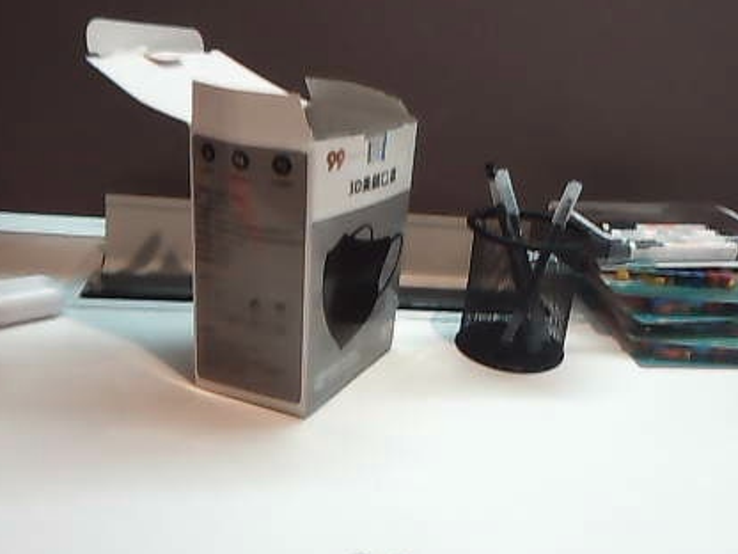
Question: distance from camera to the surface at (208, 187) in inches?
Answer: Around 18.3 inches

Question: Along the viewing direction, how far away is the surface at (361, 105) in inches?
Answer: Around 20.9 inches

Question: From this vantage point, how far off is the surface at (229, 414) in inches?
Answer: Around 19.3 inches

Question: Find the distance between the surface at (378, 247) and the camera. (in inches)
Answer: Around 20.7 inches

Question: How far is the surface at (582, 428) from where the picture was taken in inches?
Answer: Around 19.6 inches

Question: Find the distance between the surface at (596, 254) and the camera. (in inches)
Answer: Around 24.9 inches

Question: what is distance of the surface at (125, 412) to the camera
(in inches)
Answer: Around 19.1 inches

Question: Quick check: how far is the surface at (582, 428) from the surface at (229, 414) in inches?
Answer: Around 8.5 inches

